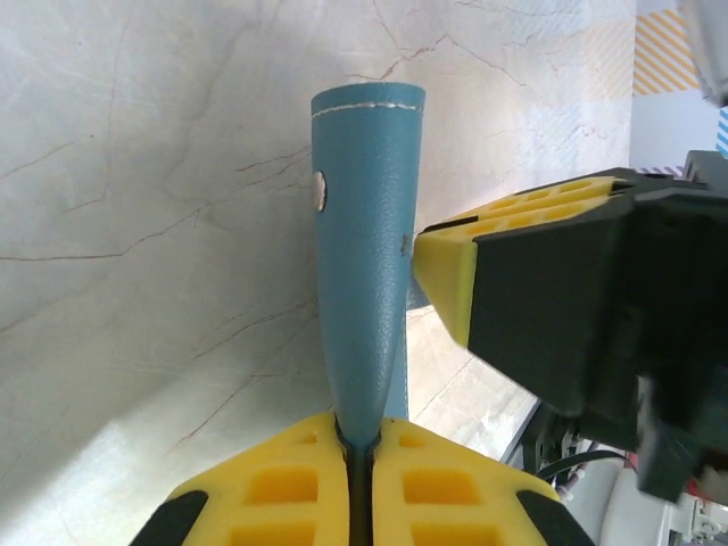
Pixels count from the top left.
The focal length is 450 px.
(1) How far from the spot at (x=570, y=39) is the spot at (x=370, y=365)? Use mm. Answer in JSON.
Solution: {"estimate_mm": 322}
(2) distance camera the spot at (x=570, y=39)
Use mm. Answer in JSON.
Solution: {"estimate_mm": 307}
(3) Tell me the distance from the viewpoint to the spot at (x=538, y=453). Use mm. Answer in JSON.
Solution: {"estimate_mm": 334}
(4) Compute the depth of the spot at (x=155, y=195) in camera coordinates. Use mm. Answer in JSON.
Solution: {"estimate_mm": 100}
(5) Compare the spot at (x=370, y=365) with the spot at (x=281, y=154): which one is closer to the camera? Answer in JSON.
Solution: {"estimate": "spot at (x=370, y=365)"}
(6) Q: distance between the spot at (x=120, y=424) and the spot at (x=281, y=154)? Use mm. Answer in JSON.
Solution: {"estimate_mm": 80}
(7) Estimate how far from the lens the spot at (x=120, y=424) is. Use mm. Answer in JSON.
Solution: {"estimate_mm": 99}
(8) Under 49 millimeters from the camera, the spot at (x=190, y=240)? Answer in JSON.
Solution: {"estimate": false}
